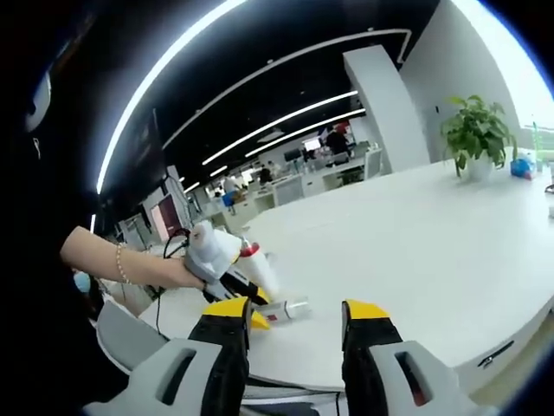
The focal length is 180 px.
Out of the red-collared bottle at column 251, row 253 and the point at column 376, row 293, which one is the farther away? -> red-collared bottle at column 251, row 253
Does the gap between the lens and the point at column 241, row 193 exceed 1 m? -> Yes
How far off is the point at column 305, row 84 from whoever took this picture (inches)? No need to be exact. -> 126
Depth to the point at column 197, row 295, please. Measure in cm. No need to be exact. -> 50
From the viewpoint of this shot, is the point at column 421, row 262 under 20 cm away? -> No
